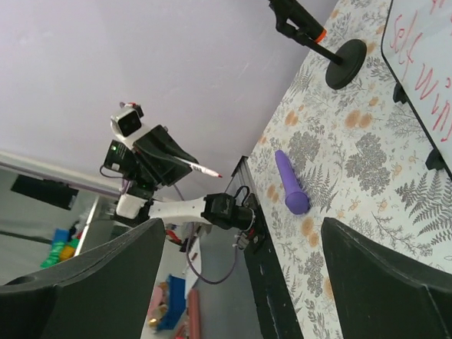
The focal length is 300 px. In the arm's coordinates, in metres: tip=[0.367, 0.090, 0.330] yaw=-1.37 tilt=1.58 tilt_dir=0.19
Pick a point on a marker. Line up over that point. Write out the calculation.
Marker: pixel (195, 167)
Spot straight below the gripper: right of the image
Error right in the image ~ -0.235 m
Error up in the image ~ 0.252 m
Image right, in the arm's axes = (cos(yaw), sin(yaw)) = (cos(-1.37), sin(-1.37)) = (0.199, -0.980)
Image up, in the arm's axes = (-sin(yaw), cos(yaw)) = (0.980, 0.199)
Move = error right * image right + error up * image up = -0.235 * (0.199, -0.980) + 0.252 * (0.980, 0.199) = (0.200, 0.280) m
Goal = tip + move = (0.367, 0.090) + (0.200, 0.280) = (0.567, 0.370) m
Distance to move = sqrt(0.200**2 + 0.280**2) = 0.344 m
Lined up to begin with (within 0.02 m)? 0.344 >= 0.02, so no
